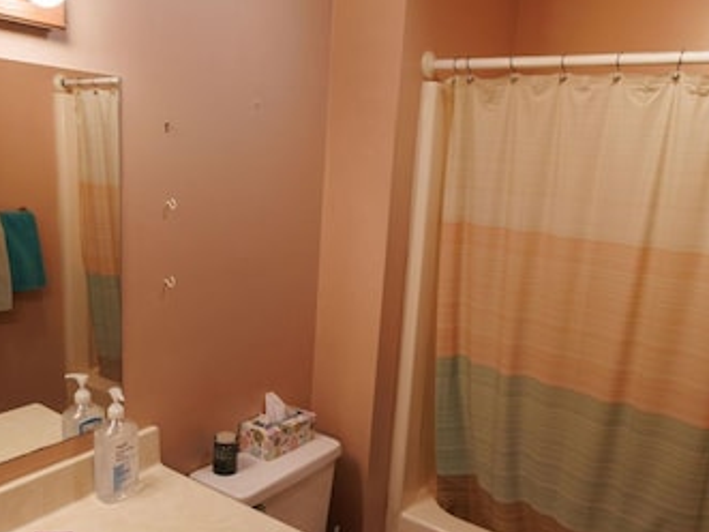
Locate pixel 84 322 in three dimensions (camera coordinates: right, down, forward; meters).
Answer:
(-0.61, 0.13, 1.35)

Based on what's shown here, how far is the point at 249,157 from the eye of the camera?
1.73 m

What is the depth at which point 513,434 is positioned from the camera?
212 centimetres

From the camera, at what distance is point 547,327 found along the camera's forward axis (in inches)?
80.2

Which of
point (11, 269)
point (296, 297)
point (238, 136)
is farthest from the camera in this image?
point (296, 297)

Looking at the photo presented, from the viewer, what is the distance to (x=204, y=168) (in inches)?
62.7

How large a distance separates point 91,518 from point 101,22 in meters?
1.05

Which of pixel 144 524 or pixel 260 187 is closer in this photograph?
pixel 144 524

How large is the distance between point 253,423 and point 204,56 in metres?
1.03

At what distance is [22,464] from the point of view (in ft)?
4.05

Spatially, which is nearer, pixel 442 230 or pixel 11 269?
pixel 11 269

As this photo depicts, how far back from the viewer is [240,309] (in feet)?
5.84

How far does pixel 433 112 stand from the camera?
2047 mm

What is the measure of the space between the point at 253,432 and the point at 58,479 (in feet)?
2.07

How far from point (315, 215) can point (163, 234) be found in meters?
0.64

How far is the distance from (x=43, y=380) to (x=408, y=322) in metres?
1.22

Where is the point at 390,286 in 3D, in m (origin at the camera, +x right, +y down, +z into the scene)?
(0.11, 0.07, 2.04)

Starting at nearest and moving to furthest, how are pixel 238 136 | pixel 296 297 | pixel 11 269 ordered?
pixel 11 269 < pixel 238 136 < pixel 296 297

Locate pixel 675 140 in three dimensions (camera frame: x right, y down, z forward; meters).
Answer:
(0.87, -0.34, 1.82)

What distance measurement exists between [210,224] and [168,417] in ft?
1.71

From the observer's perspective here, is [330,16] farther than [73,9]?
Yes

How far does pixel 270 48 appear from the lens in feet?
5.75

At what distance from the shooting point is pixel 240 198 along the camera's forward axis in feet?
5.63
